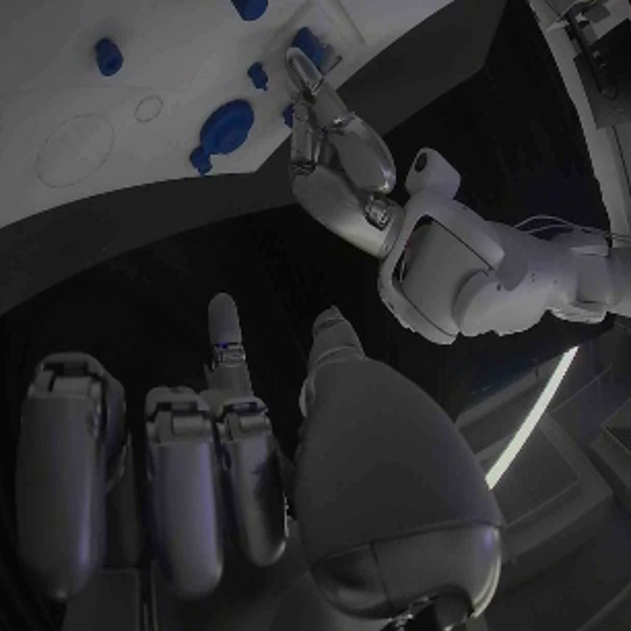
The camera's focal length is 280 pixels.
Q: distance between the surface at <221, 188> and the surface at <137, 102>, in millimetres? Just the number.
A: 259
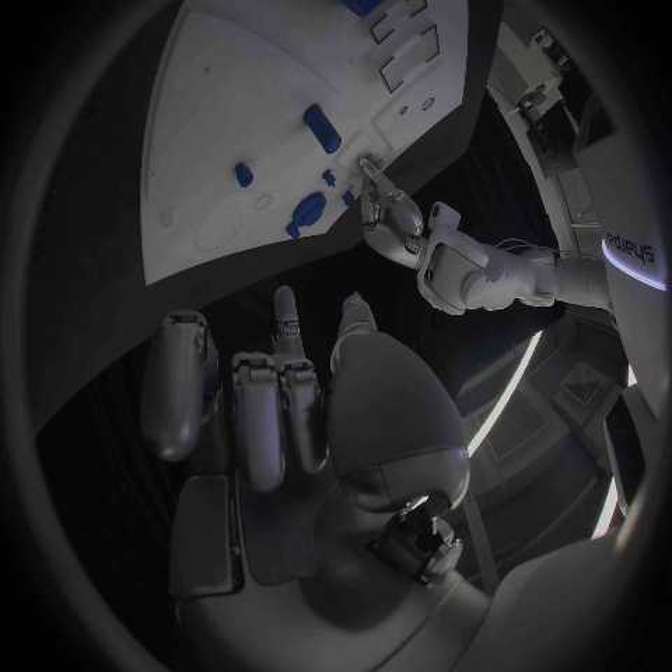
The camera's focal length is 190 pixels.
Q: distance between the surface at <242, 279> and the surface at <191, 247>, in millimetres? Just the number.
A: 194
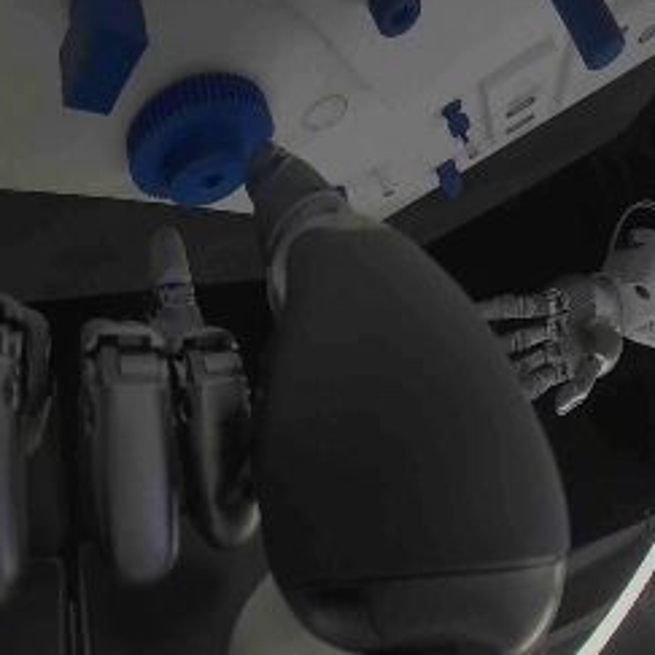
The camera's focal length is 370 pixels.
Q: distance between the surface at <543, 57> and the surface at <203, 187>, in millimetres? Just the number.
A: 204
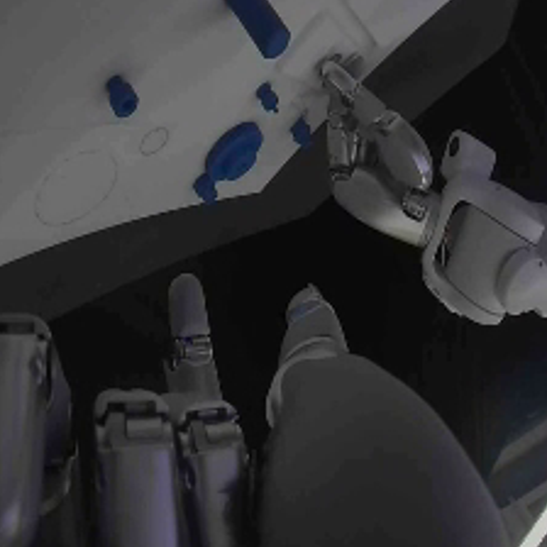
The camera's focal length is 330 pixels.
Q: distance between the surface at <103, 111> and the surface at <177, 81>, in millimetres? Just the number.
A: 46
